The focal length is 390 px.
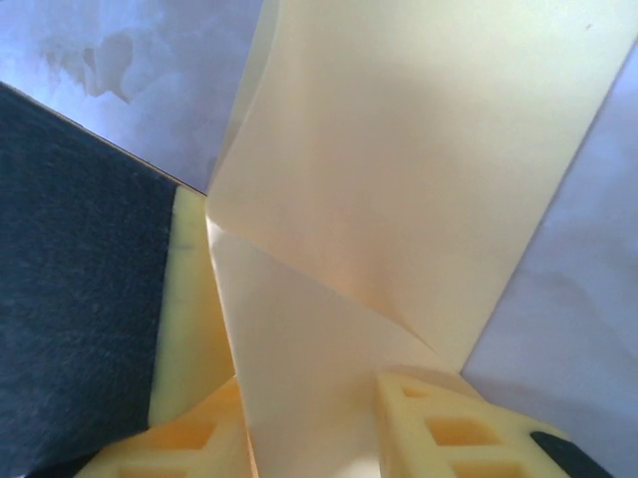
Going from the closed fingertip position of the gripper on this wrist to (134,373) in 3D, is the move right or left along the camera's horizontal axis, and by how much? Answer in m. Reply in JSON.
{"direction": "left", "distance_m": 0.031}

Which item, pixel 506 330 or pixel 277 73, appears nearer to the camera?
pixel 506 330

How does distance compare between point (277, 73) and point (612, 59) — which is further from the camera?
point (277, 73)

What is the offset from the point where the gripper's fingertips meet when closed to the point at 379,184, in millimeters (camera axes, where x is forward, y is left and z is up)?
(2, -14, 50)

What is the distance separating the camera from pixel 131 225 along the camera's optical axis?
0.214 feet

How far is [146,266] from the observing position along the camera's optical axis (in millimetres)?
67

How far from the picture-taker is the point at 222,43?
12.7cm

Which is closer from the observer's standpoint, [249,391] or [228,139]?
[249,391]

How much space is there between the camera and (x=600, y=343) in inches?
2.97

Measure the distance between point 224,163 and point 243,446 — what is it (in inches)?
3.35

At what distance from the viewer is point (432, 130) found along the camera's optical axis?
0.090m

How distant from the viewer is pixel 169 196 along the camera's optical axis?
0.071 meters

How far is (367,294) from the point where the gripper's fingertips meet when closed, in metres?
0.026

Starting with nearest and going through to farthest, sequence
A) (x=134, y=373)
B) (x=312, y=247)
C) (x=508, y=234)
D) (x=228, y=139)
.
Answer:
(x=134, y=373)
(x=508, y=234)
(x=312, y=247)
(x=228, y=139)

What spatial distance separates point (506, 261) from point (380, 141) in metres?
0.040

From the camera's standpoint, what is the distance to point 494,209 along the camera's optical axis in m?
0.085

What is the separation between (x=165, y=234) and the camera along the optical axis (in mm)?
70

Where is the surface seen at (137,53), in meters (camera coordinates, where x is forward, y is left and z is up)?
(0.152, 0.072, 0.075)

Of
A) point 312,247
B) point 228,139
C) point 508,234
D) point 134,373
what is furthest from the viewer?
point 228,139

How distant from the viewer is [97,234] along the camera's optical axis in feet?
0.203

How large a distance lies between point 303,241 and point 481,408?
5.8 centimetres

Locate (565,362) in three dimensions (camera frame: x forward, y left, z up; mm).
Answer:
(79, -50, -24)

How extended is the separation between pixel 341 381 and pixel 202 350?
31 mm

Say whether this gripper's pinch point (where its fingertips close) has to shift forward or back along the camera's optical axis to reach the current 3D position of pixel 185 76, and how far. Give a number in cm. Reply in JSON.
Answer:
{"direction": "forward", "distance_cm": 4.4}

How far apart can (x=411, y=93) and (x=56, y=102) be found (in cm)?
18.1

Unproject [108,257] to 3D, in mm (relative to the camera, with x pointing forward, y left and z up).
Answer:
(63, 34, -2)

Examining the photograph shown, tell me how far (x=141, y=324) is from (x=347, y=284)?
0.051 m
